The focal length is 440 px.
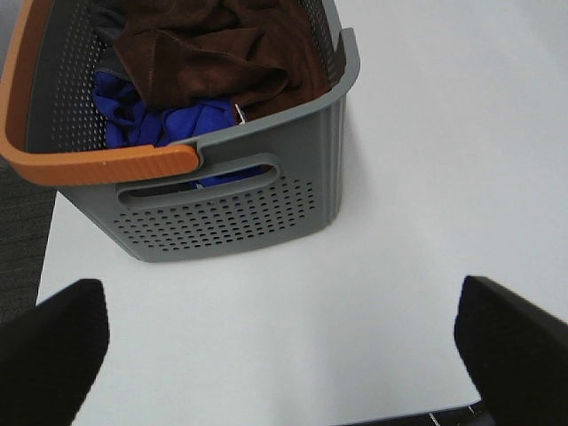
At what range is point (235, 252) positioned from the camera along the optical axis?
44.0cm

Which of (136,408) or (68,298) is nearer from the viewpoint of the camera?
(68,298)

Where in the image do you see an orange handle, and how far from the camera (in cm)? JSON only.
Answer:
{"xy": [98, 164], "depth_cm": 28.3}

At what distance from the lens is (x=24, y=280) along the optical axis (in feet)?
4.240

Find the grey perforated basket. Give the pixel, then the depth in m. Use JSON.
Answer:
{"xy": [230, 200], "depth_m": 0.352}

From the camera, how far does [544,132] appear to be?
48.2cm

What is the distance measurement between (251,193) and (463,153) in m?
0.261

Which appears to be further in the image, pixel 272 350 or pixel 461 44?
pixel 461 44

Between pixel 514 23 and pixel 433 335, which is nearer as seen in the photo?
pixel 433 335

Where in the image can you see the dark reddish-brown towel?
(212, 49)

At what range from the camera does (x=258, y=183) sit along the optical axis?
0.334 metres

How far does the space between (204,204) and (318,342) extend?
16.2cm

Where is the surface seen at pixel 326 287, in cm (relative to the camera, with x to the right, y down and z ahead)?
(4.2, 8.9, 41.9)

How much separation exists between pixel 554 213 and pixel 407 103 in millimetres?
198

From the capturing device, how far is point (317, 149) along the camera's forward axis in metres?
0.327

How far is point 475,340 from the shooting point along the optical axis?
11.2cm

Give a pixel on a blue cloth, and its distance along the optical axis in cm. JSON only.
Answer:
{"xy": [168, 123], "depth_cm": 46.1}

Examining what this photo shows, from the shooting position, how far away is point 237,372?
0.388 metres

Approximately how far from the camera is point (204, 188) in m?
0.336

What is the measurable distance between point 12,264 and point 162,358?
45.72 inches

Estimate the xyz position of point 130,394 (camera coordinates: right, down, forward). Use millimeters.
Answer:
(-134, 177, 390)
